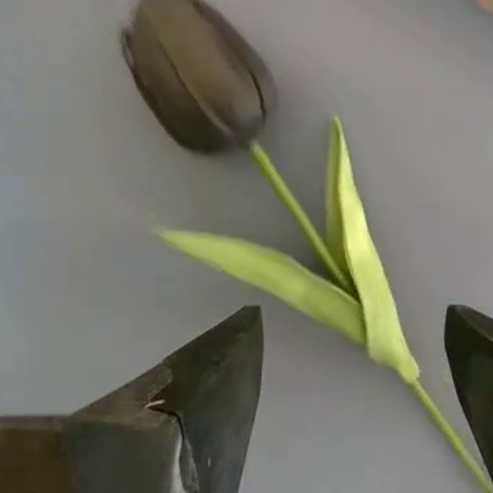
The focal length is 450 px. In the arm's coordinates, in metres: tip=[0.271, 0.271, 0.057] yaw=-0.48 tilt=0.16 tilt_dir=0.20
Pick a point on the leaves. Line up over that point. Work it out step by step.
Leaves: pixel (344, 267)
Spot straight below the gripper: (326, 273)
Error right in the picture ≈ 0.006 m
Error up in the picture ≈ 0.001 m
Picture right, in the arm's axes = (cos(yaw), sin(yaw)) = (cos(-0.48), sin(-0.48)) = (0.887, -0.462)
Picture up, in the arm's axes = (-sin(yaw), cos(yaw)) = (0.462, 0.887)
Move = error right × picture right + error up × picture up = 0.006 × (0.887, -0.462) + 0.001 × (0.462, 0.887) = (0.006, -0.002) m
Target = tip + move = (0.271, 0.271) + (0.006, -0.002) = (0.277, 0.269) m
Distance to move = √(0.006² + (-0.002)²) = 0.006 m
Lined up to begin with (within 0.02 m)? 0.006 < 0.02, so yes
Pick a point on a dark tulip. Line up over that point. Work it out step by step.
Dark tulip: pixel (197, 88)
Spot straight below the gripper: (326, 273)
Error right in the picture ≈ -0.037 m
Error up in the picture ≈ 0.058 m
Picture right, in the arm's axes = (cos(yaw), sin(yaw)) = (cos(-0.48), sin(-0.48)) = (0.887, -0.462)
Picture up, in the arm's axes = (-sin(yaw), cos(yaw)) = (0.462, 0.887)
Move = error right × picture right + error up × picture up = -0.037 × (0.887, -0.462) + 0.058 × (0.462, 0.887) = (-0.006, 0.069) m
Target = tip + move = (0.271, 0.271) + (-0.006, 0.069) = (0.265, 0.340) m
Distance to move = √((-0.006)² + 0.069²) = 0.069 m
Lined up to begin with (within 0.02 m)? 0.069 ≥ 0.02, so no
